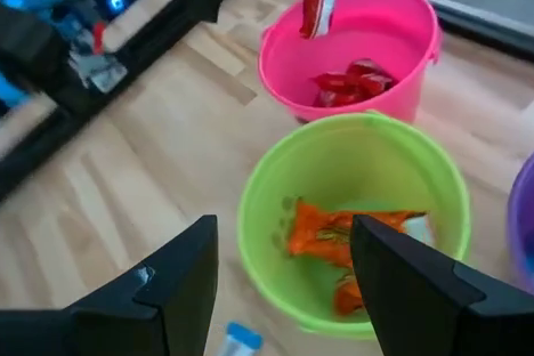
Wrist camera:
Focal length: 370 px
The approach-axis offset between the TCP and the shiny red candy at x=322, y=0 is 8.1 inches.
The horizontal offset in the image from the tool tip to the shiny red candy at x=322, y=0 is 1.4 inches right.
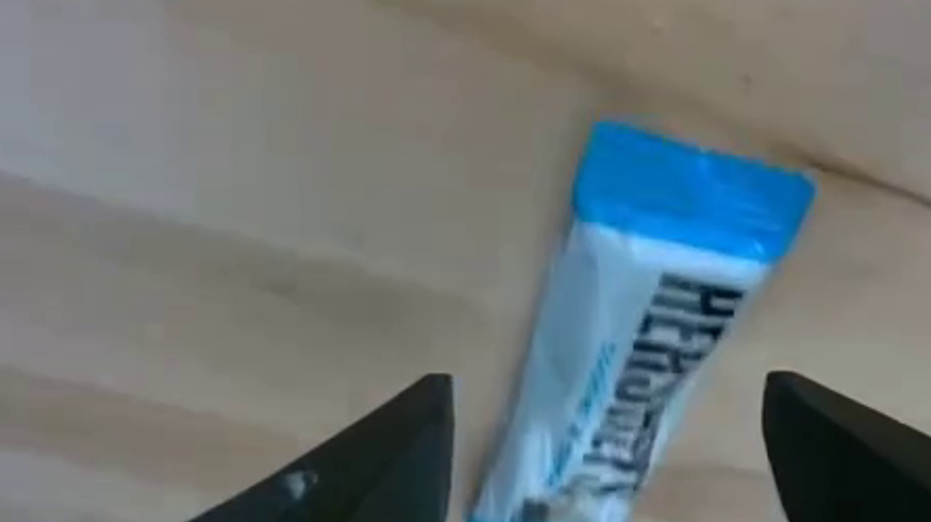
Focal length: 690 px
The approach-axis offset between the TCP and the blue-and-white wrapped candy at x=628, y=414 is 0.4 inches.
